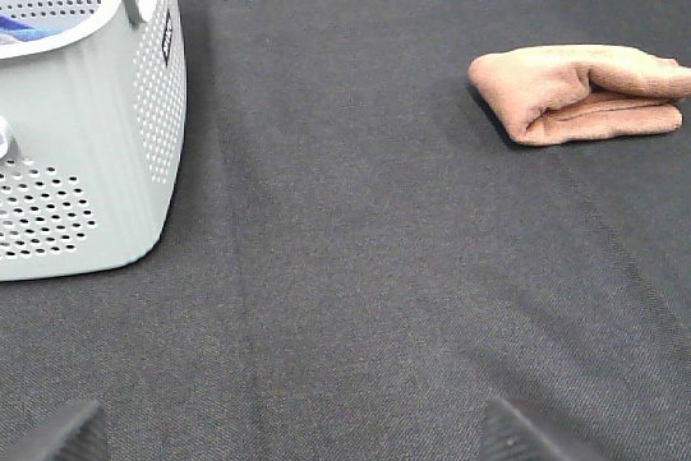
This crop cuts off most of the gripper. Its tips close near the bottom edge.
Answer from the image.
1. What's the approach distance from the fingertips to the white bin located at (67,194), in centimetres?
I'd say 29.4 cm.
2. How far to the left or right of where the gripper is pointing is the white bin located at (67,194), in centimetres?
13.9 cm to the left, approximately.
